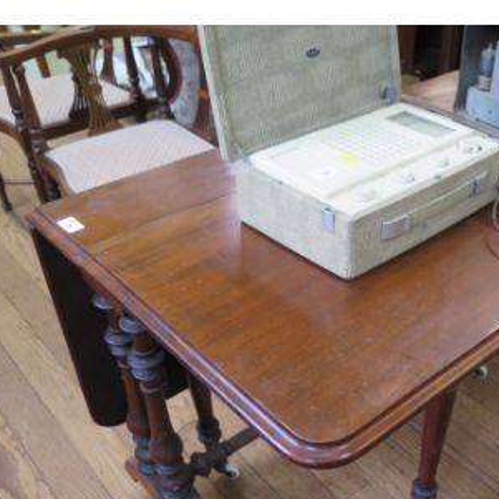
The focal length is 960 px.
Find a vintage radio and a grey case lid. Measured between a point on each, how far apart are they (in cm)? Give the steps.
Vintage radio: at (340, 143), depth ≈ 151.0 cm
Grey case lid: at (294, 80), depth ≈ 148.9 cm
Difference across the image ≈ 11.8 cm
Depth difference = 151.0 - 148.9 = 2.1 cm
Distance = sqrt(difference across the image^2 + depth difference^2) = sqrt(11.8^2 + 2.1^2) = 12.0 cm
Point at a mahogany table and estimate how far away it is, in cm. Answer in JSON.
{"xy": [309, 315], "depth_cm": 134.5}
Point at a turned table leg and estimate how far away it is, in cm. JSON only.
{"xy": [168, 448], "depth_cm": 174.2}
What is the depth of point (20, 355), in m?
2.36
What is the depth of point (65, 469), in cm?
205.2
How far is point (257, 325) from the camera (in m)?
1.32
